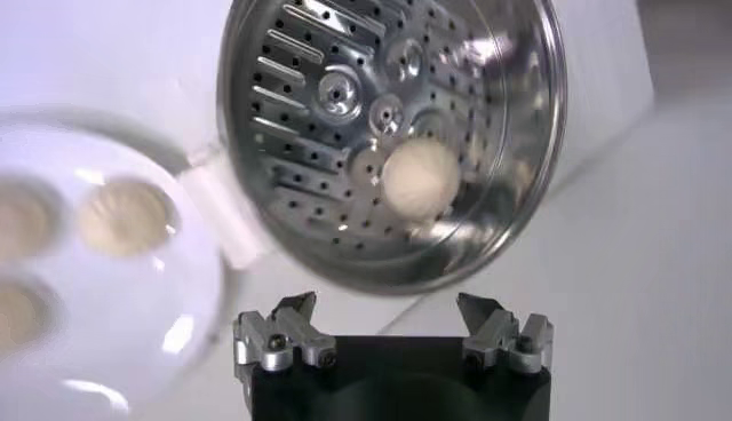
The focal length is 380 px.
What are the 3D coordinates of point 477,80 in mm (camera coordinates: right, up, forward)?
(109, 133, 379)

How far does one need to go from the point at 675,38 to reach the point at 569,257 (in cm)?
72.7

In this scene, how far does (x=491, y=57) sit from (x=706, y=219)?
340 millimetres

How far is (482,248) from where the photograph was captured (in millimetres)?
334

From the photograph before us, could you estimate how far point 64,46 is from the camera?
366 millimetres

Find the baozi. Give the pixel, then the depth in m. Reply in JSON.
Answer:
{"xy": [419, 179], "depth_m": 0.329}

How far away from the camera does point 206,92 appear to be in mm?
420

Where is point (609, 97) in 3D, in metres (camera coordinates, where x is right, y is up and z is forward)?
(0.430, 0.206, 0.669)

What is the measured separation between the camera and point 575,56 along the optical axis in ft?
2.039

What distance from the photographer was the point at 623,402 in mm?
394

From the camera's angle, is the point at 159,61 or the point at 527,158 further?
the point at 159,61

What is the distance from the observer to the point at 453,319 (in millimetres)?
528

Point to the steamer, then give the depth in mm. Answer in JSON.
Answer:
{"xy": [389, 126], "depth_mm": 353}

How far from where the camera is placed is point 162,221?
414mm

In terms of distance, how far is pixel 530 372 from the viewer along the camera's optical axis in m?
0.145

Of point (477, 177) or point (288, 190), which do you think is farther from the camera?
point (477, 177)

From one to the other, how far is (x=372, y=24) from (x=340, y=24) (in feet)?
0.099

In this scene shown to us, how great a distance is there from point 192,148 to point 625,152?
677 mm

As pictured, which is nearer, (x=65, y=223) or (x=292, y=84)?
(x=292, y=84)
